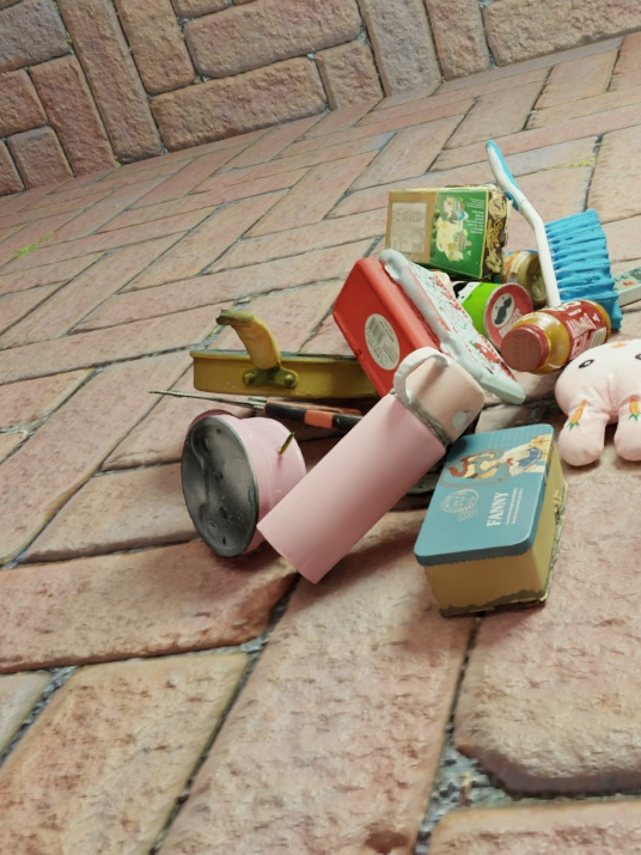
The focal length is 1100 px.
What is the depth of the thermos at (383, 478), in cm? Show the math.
Edges: (461, 365), (286, 562)
Actual span across the line of sight ≈ 20.2 cm
Span in the image = √((461 − 286)² + (562 − 365)²) = 264 px
Depth = focal length × actual span ÷ span in the image = 1100 × 20.2 ÷ 264 = 84.2 cm
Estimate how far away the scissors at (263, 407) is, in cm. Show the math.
Edges: (151, 392), (359, 421)
Actual span across the line of sight ≈ 18.3 cm
Span in the image = √((359 − 151)² + (421 − 392)²) = 210 px
Depth = focal length × actual span ÷ span in the image = 1100 × 18.3 ÷ 210 = 95.9 cm
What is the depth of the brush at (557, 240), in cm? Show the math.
Edges: (488, 141), (619, 329)
Actual span across the line of sight ≈ 25.2 cm
Span in the image = √((619 − 488)² + (329 − 141)²) = 229 px
Depth = focal length × actual span ÷ span in the image = 1100 × 25.2 ÷ 229 = 121.0 cm
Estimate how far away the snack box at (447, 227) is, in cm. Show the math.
Edges: (385, 232), (506, 232)
Actual span across the line of sight ≈ 13.5 cm
Span in the image = 506 − 385 = 121 px
Depth = focal length × actual span ÷ span in the image = 1100 × 13.5 ÷ 121 = 122.7 cm
